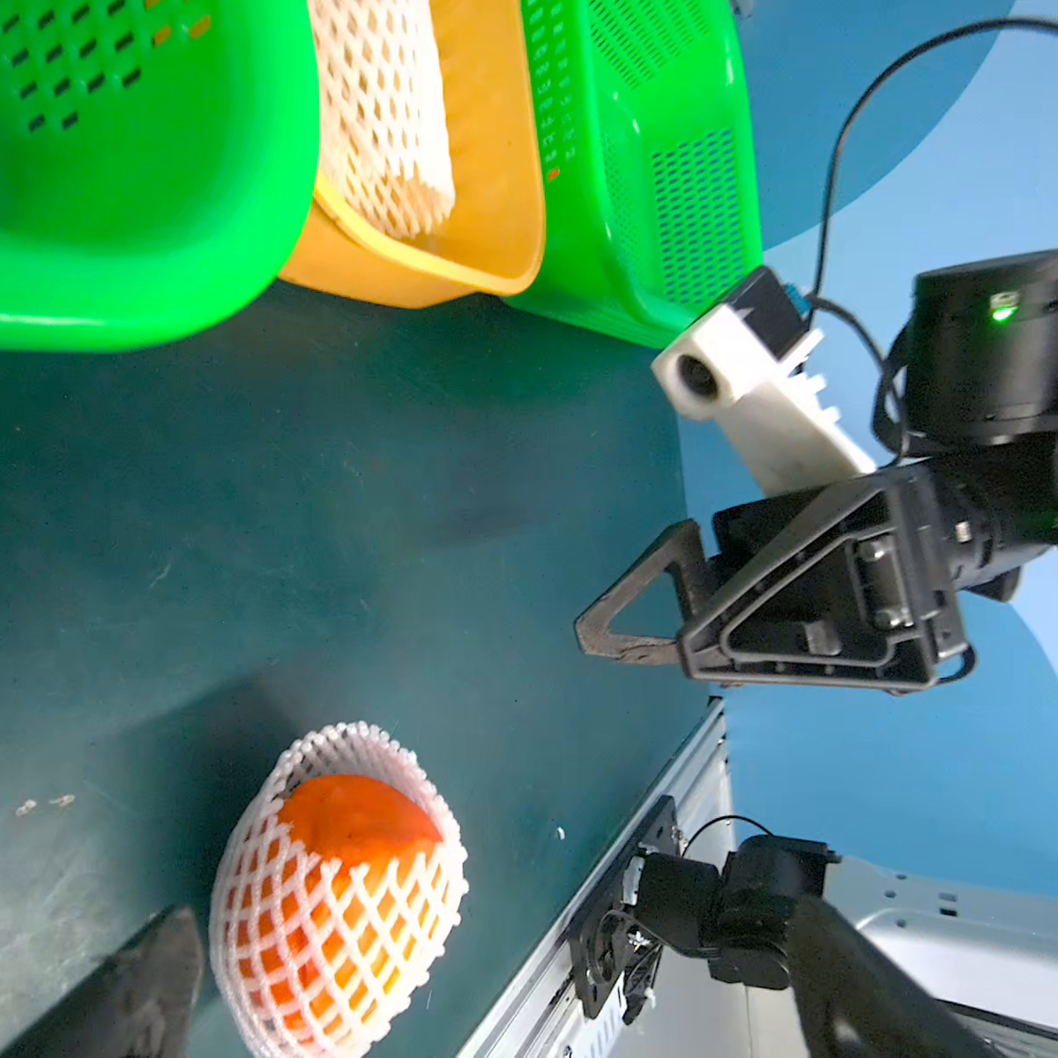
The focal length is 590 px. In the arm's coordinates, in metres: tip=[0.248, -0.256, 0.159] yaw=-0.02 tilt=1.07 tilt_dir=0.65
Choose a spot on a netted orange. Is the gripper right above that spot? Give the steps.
Netted orange: at (338, 902)
Going straight down, the gripper lands at: (95, 775)
Gap right in the image ≈ 0.040 m
Gap up in the image ≈ -0.032 m
Image right, in the arm's axes = (cos(yaw), sin(yaw)) = (cos(-0.02), sin(-0.02)) = (1.000, -0.020)
Image up, in the arm's axes = (-sin(yaw), cos(yaw)) = (0.020, 1.000)
Move = gap right × image right + gap up × image up = 0.040 × (1.000, -0.020) + (-0.032) × (0.020, 1.000) = (0.039, -0.033) m
Target = tip + move = (0.248, -0.256) + (0.039, -0.033) = (0.287, -0.289) m
Distance to move = √(0.039² + (-0.033)²) = 0.051 m
Lined up (within 0.02 m)? 0.051 ≥ 0.02, so no
